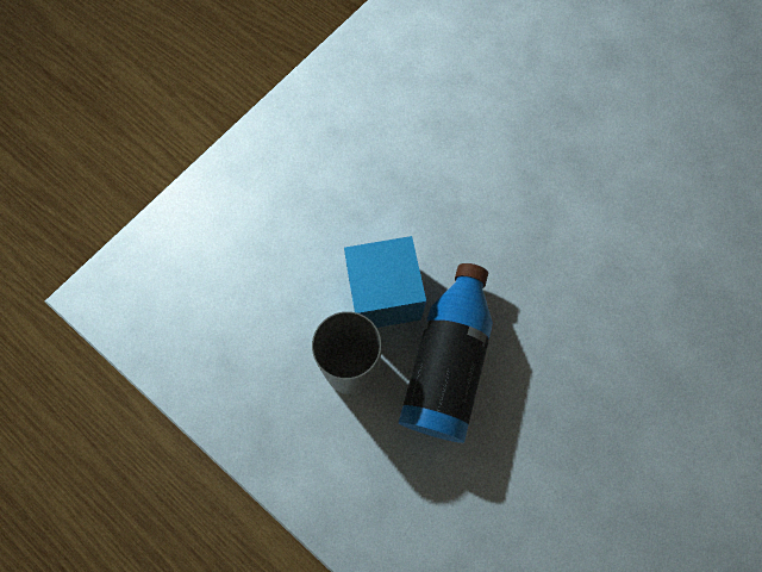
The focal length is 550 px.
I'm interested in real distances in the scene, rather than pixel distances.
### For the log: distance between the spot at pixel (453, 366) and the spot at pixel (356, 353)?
about 4.0 in

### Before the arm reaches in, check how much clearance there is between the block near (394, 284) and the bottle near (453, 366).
about 0.2 in

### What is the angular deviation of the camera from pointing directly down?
about 19 degrees

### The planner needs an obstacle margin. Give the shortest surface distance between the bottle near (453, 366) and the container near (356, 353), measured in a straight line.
about 1.2 in

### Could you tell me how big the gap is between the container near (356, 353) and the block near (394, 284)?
about 0.3 in

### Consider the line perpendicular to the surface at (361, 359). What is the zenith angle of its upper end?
about 0 degrees

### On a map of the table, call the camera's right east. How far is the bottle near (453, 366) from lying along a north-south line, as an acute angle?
about 16 degrees

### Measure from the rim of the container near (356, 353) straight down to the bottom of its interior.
about 3.5 in

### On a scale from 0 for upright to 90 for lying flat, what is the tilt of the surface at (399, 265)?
about 90 degrees

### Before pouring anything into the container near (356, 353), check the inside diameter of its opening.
about 2.1 in

